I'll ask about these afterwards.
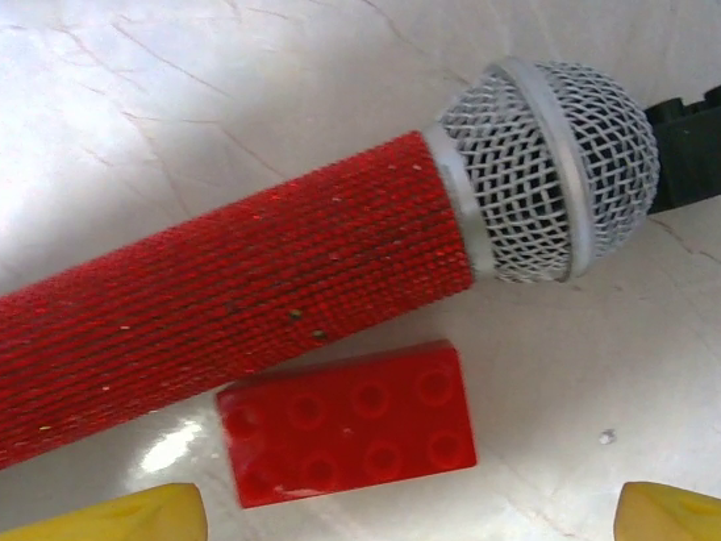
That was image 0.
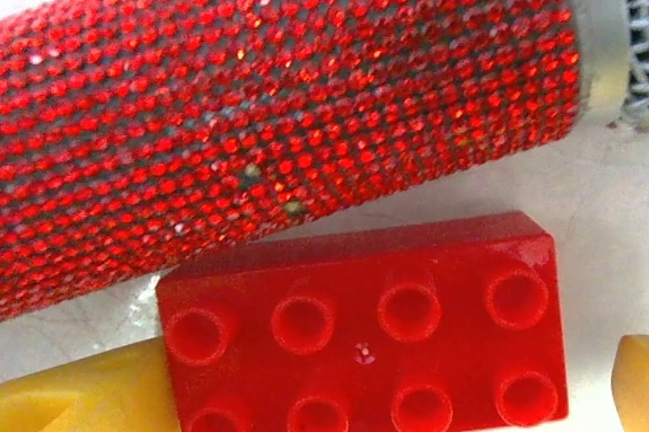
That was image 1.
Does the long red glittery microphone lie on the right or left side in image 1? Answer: right
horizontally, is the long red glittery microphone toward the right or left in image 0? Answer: left
